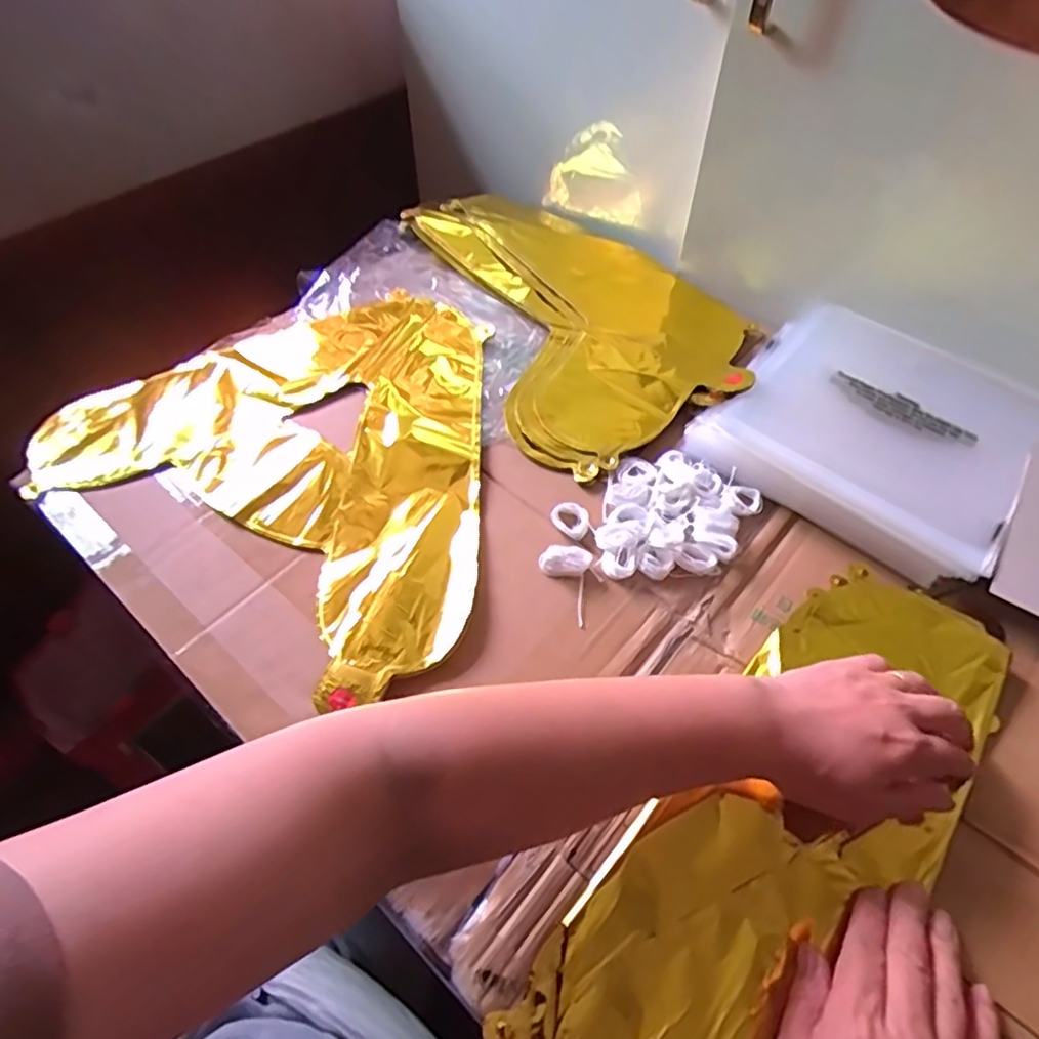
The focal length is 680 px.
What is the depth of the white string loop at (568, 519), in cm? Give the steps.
Opposite edges: (553, 508), (589, 531)
True span ≈ 3.2 cm
Span in the image = √((589 - 553)² + (531 - 508)²) = 43 px
Distance = focal length · true span / span in the image = 680 · 3.2 / 43 = 50.6 cm
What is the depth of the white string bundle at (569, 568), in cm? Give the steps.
Opposite edges: (538, 557), (584, 626)
True span ≈ 5.7 cm
Span in the image = √((584 - 538)² + (626 - 557)²) = 83 px
Distance = focal length · true span / span in the image = 680 · 5.7 / 83 = 46.7 cm
